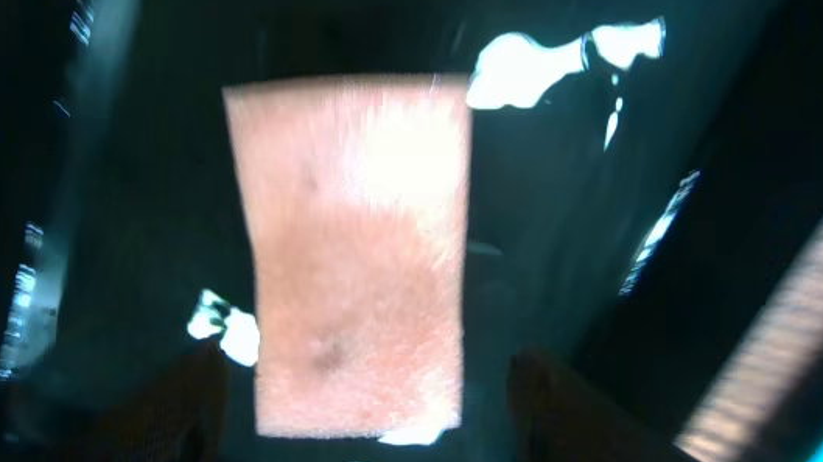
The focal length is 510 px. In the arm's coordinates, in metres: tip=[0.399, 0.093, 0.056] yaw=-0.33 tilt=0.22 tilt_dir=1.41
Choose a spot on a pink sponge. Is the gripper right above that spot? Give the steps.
Pink sponge: pixel (352, 249)
Spot straight below the gripper: (369, 293)
Offset right in the image: about -0.004 m
Offset up in the image: about 0.011 m
Image right, in the arm's axes = (cos(yaw), sin(yaw)) = (cos(-0.33), sin(-0.33)) = (0.946, -0.324)
Image up, in the arm's axes = (-sin(yaw), cos(yaw)) = (0.324, 0.946)
Move = offset right * image right + offset up * image up = -0.004 * (0.946, -0.324) + 0.011 * (0.324, 0.946) = (0.000, 0.012) m
Goal = tip + move = (0.399, 0.093) + (0.000, 0.012) = (0.399, 0.105) m
Distance to move = sqrt(0.000^2 + 0.012^2) = 0.012 m
Lined up (within 0.02 m)? 0.012 < 0.02, so yes
